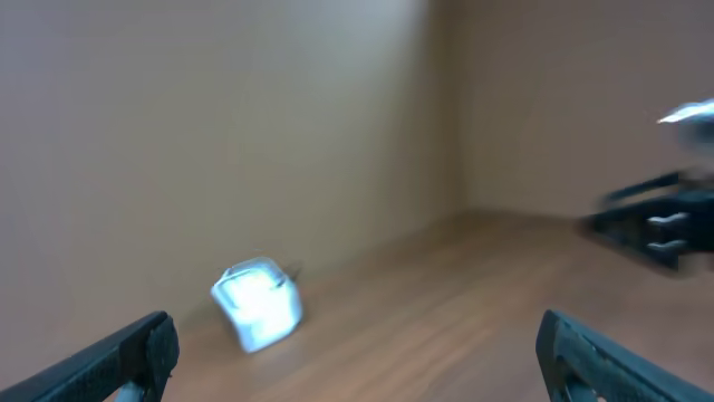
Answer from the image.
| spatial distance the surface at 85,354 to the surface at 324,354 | 18.8 inches |
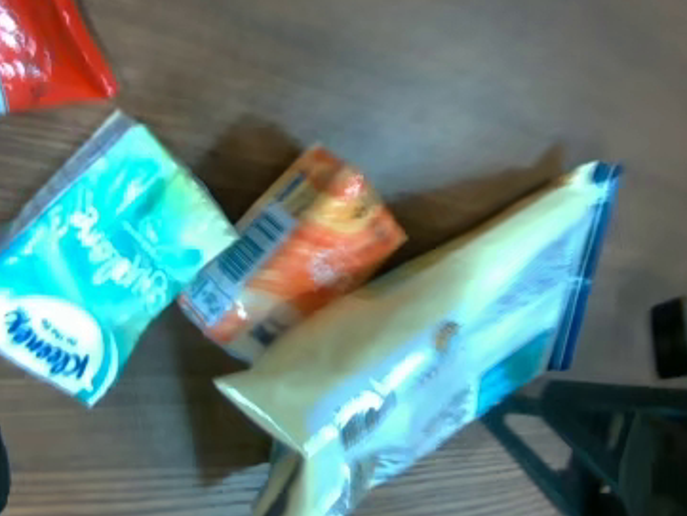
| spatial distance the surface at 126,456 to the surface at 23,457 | 1.5 inches |
